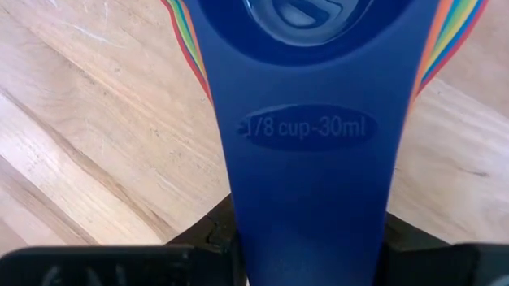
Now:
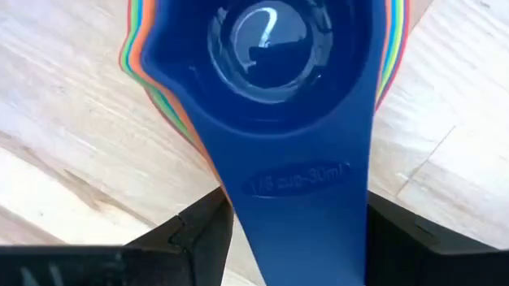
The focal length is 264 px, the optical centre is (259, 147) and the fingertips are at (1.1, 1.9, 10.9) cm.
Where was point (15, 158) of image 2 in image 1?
[107, 193]
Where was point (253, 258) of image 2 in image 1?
out of view
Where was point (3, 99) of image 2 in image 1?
[106, 138]
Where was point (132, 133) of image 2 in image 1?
[218, 180]
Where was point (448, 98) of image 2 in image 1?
out of view
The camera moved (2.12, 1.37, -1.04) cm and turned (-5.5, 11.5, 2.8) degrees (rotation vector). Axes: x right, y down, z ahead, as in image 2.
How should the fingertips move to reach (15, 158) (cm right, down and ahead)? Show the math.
In image 1: (107, 193)
Lens distortion: small
With the camera's turn undone = (107, 193) rotated by (5.5, -11.5, -2.8) degrees = (31, 182)
Parallax in y = 182 - 158 = 24 px
Pixels from centre = 182 - 147 = 35 px
Depth = (focal length * move down - pixels from centre * move ahead) / parallax = (264 * 1.37 - 35 * (-1.04)) / 24 = (361.68 - (-36.4)) / 24 = 398.08 / 24 = 16.6 cm
Right of the camera: about -15.6 cm
Down from the camera: about 0.7 cm
From the fingertips = (right, down, depth) - fingertips = (-15.6, 0.7, 16.6) - (1.1, 1.9, 10.9) = (-16.7, -1.2, 5.7) cm
Between the fingers? no
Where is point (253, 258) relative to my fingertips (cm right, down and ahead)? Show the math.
In image 1: out of view, so can't triangulate
Depth by eye: about 16.0 cm
Right of the camera = (x - centre x) * depth / focal length = (253 - 259) * 16.0 / 264 = -0.4 cm
Down from the camera = (y - centre y) * depth / focal length = (258 - 147) * 16.0 / 264 = 6.7 cm
From the fingertips = (right, down, depth) - fingertips = (-0.4, 6.7, 16.0) - (1.1, 1.9, 10.9) = (-1.5, 4.8, 5.1) cm
Between the fingers? no
